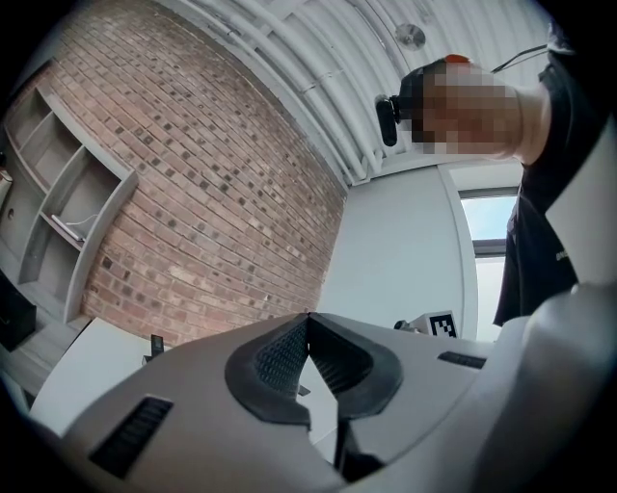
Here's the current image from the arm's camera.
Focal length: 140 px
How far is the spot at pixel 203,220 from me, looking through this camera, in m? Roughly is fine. around 0.60 metres
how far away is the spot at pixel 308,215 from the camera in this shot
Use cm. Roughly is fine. around 116 centimetres
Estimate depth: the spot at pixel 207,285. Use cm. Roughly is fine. around 60 centimetres
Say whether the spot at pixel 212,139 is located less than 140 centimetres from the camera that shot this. yes
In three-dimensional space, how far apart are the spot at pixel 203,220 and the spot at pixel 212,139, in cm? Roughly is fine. around 45 centimetres
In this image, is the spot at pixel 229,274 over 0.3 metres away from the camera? yes
